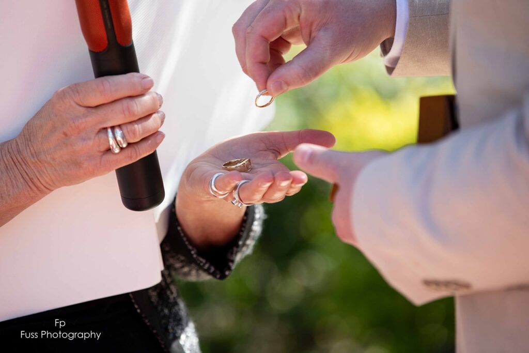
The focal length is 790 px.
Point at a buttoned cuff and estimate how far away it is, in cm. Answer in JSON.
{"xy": [389, 234], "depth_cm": 65.5}
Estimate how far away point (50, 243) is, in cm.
88.6
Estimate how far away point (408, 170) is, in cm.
65.2
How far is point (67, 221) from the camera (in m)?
0.887
